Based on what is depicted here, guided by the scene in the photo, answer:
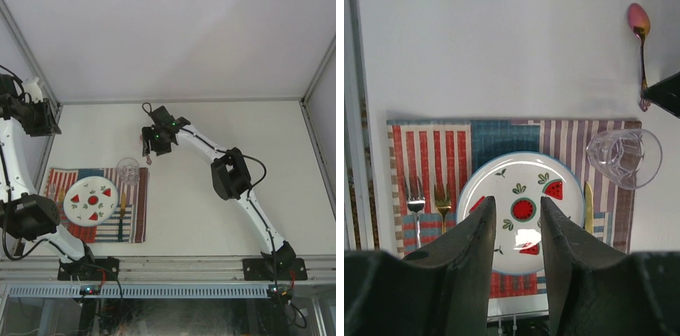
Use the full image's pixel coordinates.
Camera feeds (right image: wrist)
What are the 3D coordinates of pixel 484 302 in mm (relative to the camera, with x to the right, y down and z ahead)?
(-10, 49, 99)

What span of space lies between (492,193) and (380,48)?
25.6cm

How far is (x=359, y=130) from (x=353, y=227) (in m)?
0.17

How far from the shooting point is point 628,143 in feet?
1.40

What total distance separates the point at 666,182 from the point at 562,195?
0.655ft

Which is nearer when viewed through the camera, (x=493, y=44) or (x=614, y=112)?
(x=493, y=44)

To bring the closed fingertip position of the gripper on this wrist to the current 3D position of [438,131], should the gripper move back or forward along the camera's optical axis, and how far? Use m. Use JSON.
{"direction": "forward", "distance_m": 0.253}

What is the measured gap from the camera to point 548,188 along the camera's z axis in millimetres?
438

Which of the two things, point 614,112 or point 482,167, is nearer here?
point 482,167

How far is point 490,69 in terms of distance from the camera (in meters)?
0.40

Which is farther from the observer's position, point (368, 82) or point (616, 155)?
point (616, 155)

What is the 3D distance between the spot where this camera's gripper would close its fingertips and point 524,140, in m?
0.28

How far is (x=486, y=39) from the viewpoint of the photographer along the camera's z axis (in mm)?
389

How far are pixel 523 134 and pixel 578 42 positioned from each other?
16.1 cm

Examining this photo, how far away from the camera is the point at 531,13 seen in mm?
390

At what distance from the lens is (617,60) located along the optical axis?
42.2cm

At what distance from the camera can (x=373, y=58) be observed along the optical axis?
1.223 ft

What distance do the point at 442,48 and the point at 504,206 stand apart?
0.25 m

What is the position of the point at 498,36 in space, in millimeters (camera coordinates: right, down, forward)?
(-19, -188, 390)

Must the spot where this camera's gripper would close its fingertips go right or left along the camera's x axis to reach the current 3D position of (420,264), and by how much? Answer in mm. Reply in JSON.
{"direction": "left", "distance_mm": 17}

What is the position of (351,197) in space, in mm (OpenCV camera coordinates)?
(-265, 49, 455)

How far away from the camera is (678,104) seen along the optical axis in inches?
14.08

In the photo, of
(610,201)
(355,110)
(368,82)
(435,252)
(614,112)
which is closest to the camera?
(435,252)

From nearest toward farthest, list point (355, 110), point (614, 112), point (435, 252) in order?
point (435, 252), point (355, 110), point (614, 112)

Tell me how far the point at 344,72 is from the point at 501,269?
0.38m

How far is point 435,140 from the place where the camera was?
0.40 meters

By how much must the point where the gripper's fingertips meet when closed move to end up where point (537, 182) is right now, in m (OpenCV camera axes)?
(0.038, 0.004, 0.284)
